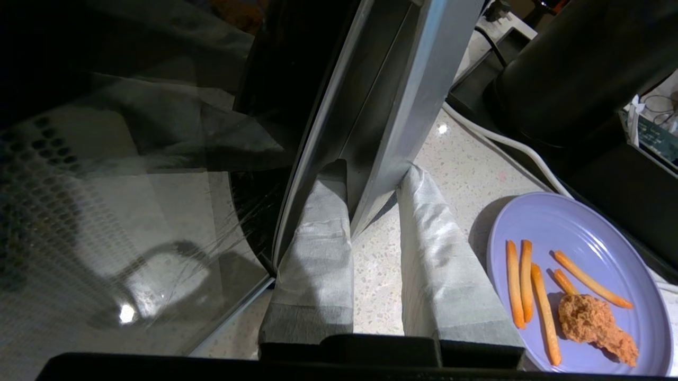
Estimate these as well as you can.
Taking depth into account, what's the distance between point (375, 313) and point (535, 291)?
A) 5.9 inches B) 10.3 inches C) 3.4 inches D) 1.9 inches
A

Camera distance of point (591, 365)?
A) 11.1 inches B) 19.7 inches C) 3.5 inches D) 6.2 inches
A

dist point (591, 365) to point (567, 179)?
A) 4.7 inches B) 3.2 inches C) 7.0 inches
C

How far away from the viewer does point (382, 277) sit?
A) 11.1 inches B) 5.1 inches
A

